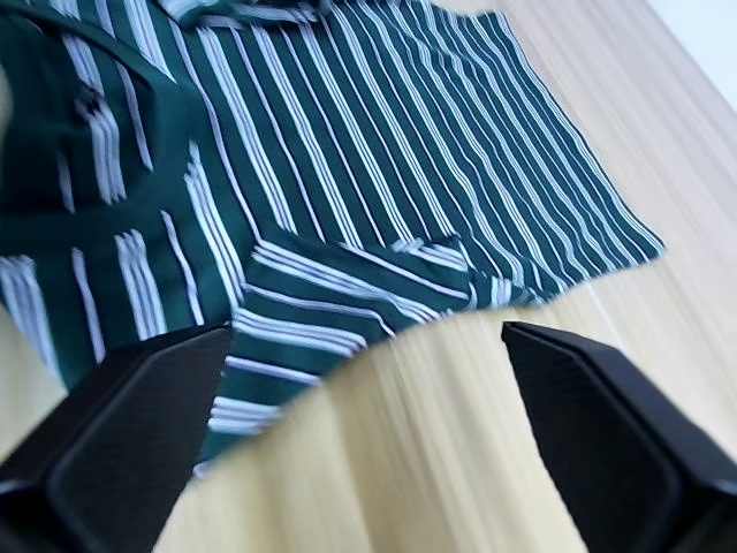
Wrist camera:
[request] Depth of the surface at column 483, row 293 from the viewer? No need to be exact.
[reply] Maybe 9 inches.
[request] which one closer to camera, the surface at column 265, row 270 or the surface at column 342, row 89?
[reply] The surface at column 265, row 270 is closer to the camera.
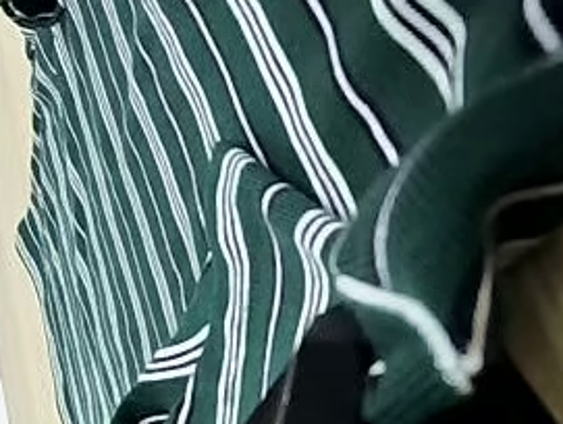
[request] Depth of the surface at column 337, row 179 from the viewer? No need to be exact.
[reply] Maybe 5 inches.
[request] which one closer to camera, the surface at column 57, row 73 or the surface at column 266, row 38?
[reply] The surface at column 266, row 38 is closer to the camera.
